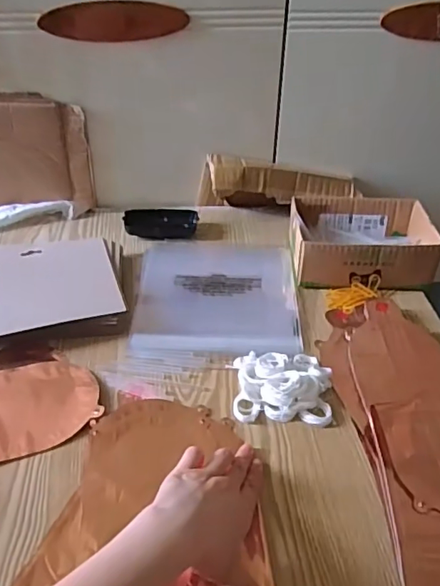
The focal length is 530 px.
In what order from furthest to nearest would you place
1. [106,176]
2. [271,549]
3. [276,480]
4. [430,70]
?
1. [106,176]
2. [430,70]
3. [276,480]
4. [271,549]

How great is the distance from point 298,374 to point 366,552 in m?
0.180

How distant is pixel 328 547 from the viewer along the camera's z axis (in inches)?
17.59

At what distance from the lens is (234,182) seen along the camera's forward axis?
82.7 cm

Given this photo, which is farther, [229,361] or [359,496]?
[229,361]

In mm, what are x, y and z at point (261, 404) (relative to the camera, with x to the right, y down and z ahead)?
(43, 117, 555)

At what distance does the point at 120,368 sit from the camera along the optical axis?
59.9cm

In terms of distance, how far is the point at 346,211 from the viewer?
79.0 centimetres

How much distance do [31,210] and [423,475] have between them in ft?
2.207

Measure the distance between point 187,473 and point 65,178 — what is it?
56.7cm

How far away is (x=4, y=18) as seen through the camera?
0.715m

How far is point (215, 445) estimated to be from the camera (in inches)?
20.45

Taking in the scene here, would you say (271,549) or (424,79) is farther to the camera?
(424,79)

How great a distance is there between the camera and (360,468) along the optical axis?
506mm

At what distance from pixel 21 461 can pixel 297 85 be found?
642 mm

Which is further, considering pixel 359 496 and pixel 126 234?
pixel 126 234

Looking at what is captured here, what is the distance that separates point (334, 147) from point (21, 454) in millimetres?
654

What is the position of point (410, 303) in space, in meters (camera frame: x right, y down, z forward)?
(0.250, 0.014, 0.700)

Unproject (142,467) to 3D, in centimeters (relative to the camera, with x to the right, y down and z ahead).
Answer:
(-7.4, 16.6, 50.4)

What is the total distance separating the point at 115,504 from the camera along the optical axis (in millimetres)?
471

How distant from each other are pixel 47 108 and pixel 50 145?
55mm

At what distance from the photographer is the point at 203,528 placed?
1.241 feet

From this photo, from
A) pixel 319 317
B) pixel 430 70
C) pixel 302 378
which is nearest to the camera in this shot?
pixel 302 378
